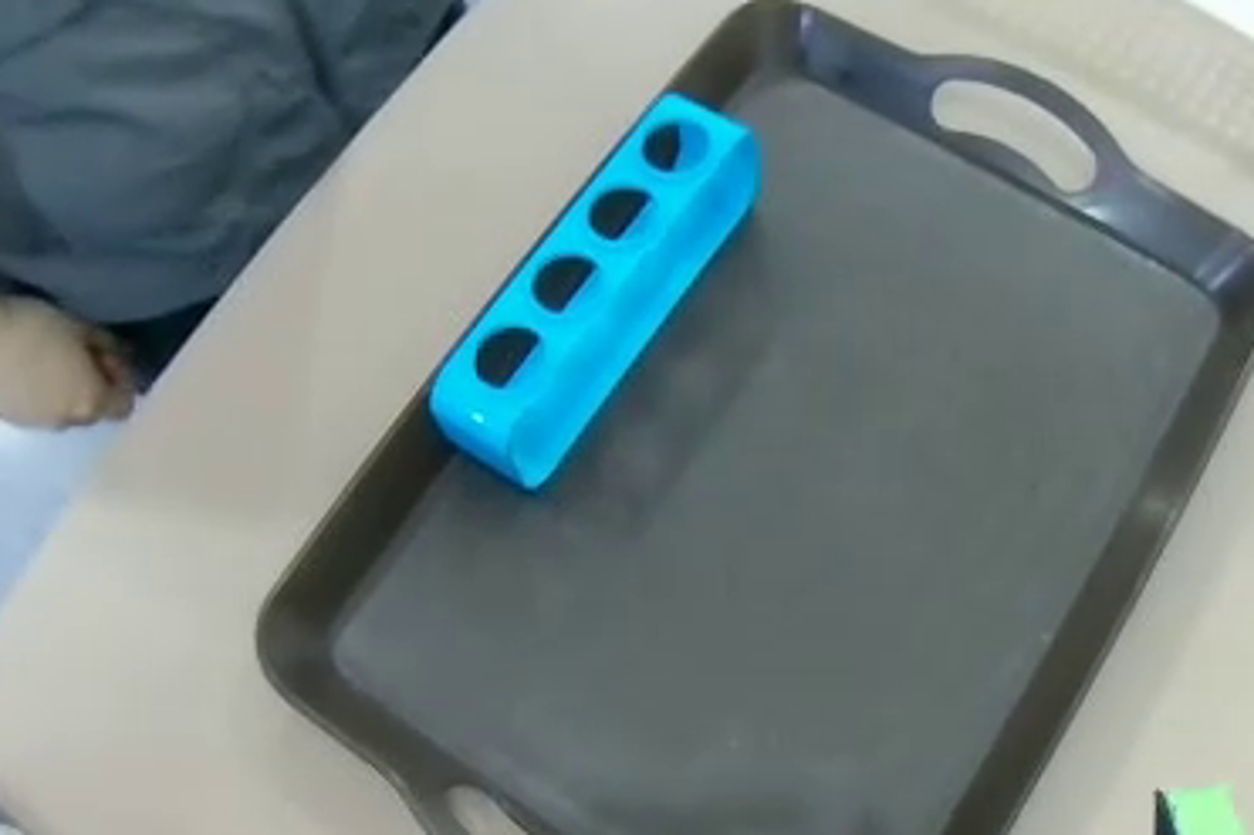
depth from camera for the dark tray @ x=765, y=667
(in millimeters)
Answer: around 477 mm
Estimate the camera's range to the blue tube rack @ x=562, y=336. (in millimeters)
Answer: around 462 mm
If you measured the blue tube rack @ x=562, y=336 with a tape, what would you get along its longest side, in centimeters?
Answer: around 17.2 cm
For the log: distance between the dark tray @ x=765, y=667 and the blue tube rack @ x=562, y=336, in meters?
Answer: around 0.150 m
